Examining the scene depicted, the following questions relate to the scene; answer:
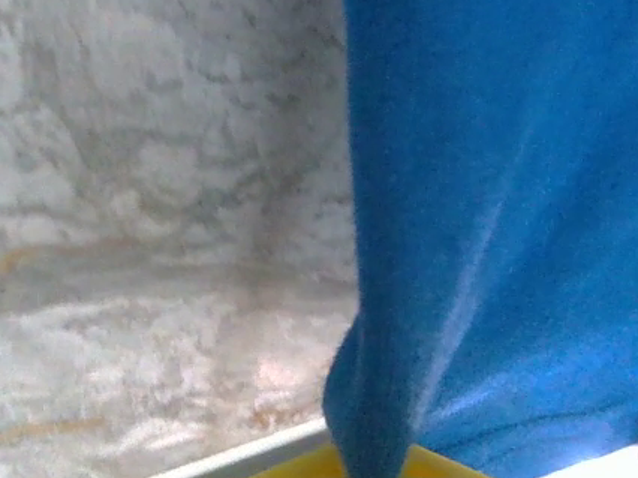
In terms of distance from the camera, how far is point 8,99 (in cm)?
7.7

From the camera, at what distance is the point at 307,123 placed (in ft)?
0.323

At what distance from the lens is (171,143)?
9.0 cm

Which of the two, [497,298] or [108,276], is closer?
[108,276]

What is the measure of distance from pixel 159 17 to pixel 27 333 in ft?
0.186

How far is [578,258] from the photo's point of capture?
142mm

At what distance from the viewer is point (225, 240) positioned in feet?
0.348

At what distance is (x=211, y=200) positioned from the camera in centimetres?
10.0

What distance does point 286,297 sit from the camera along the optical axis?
12.3 cm

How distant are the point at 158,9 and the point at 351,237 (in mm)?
58

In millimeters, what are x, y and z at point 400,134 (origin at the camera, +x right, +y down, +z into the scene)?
(13, -16, 92)

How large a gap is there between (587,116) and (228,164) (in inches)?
2.87

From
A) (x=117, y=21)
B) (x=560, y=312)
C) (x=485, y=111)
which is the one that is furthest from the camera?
(x=560, y=312)

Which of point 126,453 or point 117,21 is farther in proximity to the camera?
point 126,453

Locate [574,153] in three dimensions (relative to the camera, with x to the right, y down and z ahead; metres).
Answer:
(0.054, -0.018, 0.121)

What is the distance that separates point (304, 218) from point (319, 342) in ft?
0.127

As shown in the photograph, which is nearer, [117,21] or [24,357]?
[117,21]

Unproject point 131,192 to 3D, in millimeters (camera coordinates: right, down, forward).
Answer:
(-29, -7, 92)

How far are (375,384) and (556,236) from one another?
0.223ft

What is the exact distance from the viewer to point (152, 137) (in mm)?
88

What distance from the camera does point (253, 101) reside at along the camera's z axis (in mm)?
92

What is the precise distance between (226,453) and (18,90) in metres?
0.104

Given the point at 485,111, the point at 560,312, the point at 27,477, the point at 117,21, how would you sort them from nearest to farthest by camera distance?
the point at 117,21 → the point at 485,111 → the point at 27,477 → the point at 560,312
